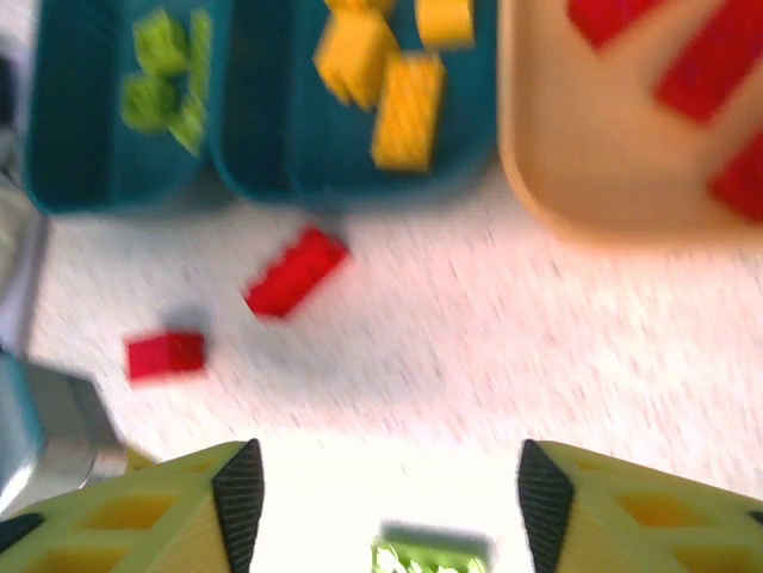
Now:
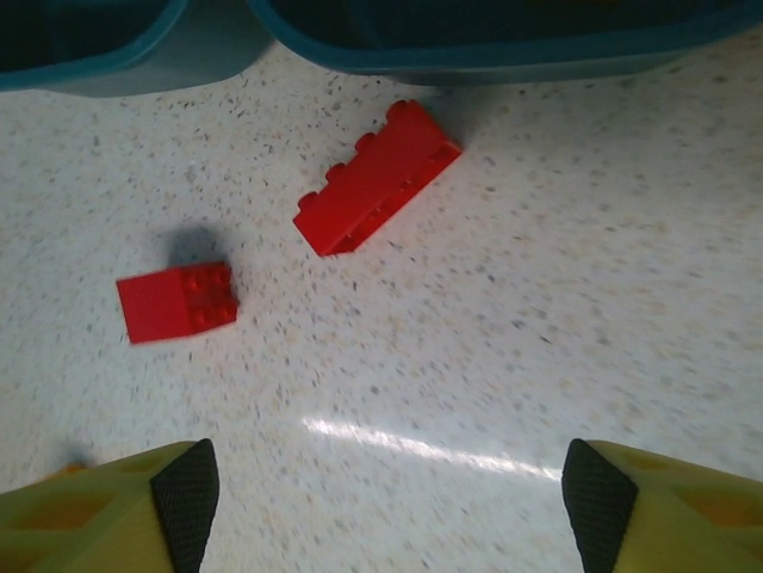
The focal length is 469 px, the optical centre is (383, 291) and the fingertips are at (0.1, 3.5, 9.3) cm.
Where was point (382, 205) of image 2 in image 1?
[301, 290]
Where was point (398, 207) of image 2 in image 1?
[312, 291]
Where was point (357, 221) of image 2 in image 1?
[286, 301]
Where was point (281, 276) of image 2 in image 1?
[237, 338]
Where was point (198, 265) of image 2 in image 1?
[184, 332]
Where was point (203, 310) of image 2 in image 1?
[182, 359]
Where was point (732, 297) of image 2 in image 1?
[508, 340]
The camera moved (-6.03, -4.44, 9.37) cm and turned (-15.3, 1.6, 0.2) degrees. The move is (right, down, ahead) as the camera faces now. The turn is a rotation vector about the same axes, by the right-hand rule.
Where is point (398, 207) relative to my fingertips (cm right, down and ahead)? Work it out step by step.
Match in image 1: (312, 291)
Lens distortion: small
Corrected for the turn = (312, 291) rotated by (15.3, -1.6, -0.2) degrees = (295, 163)
Parallax in x = 295 − 398 = -103 px
Pixels from centre = 295 − 383 = -88 px
Depth = (focal length × move right − pixels from centre × move ahead) / parallax = (469 × (-6.03) − (-88) × 9.37) / (-103) = (-2828.07 − (-824.56)) / (-103) = -2003.51 / (-103) = 19.5 cm
Right of the camera = (x − centre x) × depth / focal length = (398 − 383) × 19.5 / 469 = 0.6 cm
Down from the camera = (y − centre y) × depth / focal length = (207 − 291) × 19.5 / 469 = -3.5 cm
Offset = (right, down, depth) − fingertips = (0.6, -3.5, 19.5) − (0.1, 3.5, 9.3) = (0.5, -7.0, 10.2) cm
Between the fingers? no
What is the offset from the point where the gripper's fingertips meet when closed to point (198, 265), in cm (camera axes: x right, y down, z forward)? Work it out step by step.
Match in image 1: (184, 332)
Lens distortion: small
Corrected for the turn = (184, 332) rotated by (15.3, -1.6, -0.2) degrees = (166, 206)
Parallax in y = 206 − 265 = -59 px
Pixels from centre = 206 − 291 = -85 px
Depth = (focal length × move down − pixels from centre × move ahead) / parallax = (469 × (-4.44) − (-85) × 9.37) / (-59) = (-2082.36 − (-796.45)) / (-59) = -1285.91 / (-59) = 21.8 cm
Right of the camera = (x − centre x) × depth / focal length = (198 − 383) × 21.8 / 469 = -8.6 cm
Down from the camera = (y − centre y) × depth / focal length = (265 − 291) × 21.8 / 469 = -1.2 cm
Offset = (right, down, depth) − fingertips = (-8.6, -1.2, 21.8) − (0.1, 3.5, 9.3) = (-8.7, -4.7, 12.5) cm
Between the fingers? no
